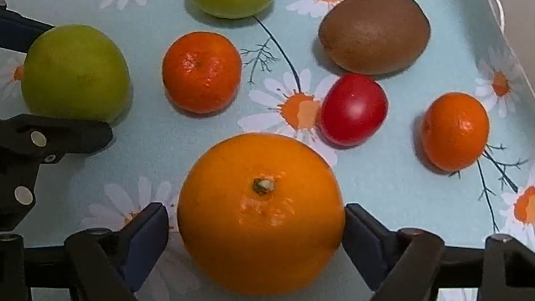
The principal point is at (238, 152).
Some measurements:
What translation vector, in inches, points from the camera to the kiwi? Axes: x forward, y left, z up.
(8.0, -2.5, 1.6)
